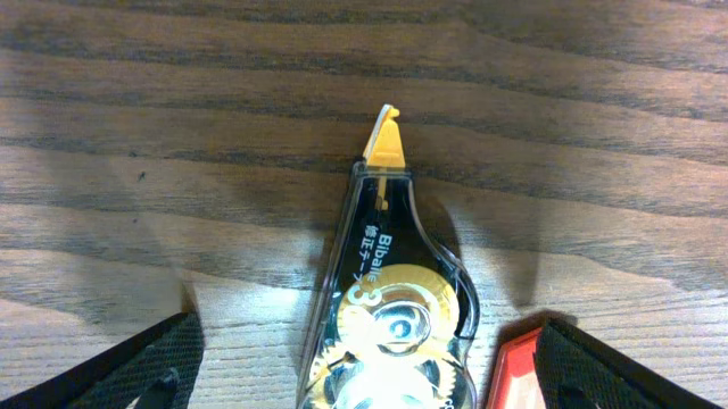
The camera sees pixel column 321, row 292 at a depth of 9.4 cm.
By my estimate, pixel column 201, row 276 is 9.1 cm from the camera.
Of pixel column 228, row 101 and pixel column 250, row 333, the lower depth value goes to pixel column 228, row 101.
Measured from the camera, pixel column 479, row 352 is 10.8 cm away.
The estimated distance from pixel column 228, row 101 to pixel column 321, row 292 is 5.0 cm.
In this image, the depth of pixel column 248, row 199 is roughly 8.5 cm.
Pixel column 250, row 333 and pixel column 49, row 218 sit about 5.4 cm from each other.
Seen from the camera, pixel column 49, row 218 lies at a depth of 8.2 cm.
